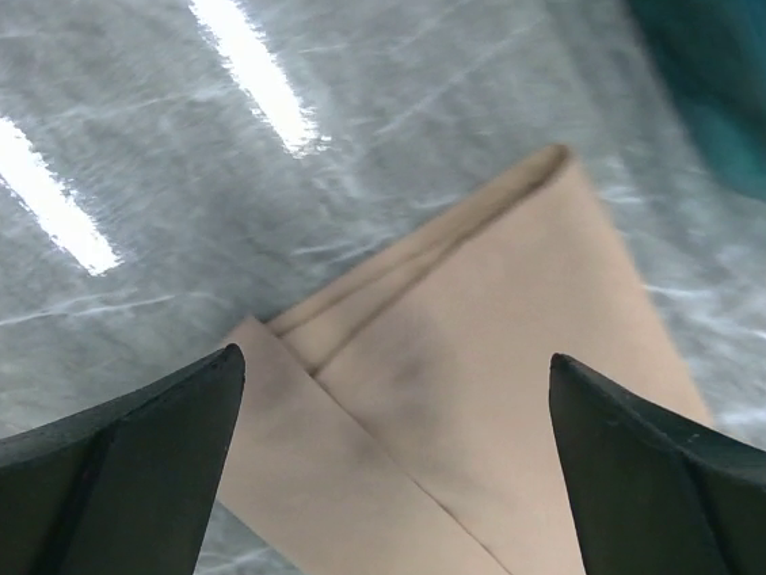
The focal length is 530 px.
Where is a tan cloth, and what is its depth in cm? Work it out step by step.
Position in the image: (395, 463)
Endpoints: (280, 551), (662, 330)
Size in the image = √((662 − 280)² + (551 − 330)²) = 441 px
Actual size ≈ 22.8 cm
Depth = focal length × actual size / size in the image = 530 × 22.8 / 441 = 27.4 cm
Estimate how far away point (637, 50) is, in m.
0.24
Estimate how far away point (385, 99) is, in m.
0.21
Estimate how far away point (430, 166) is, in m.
0.23
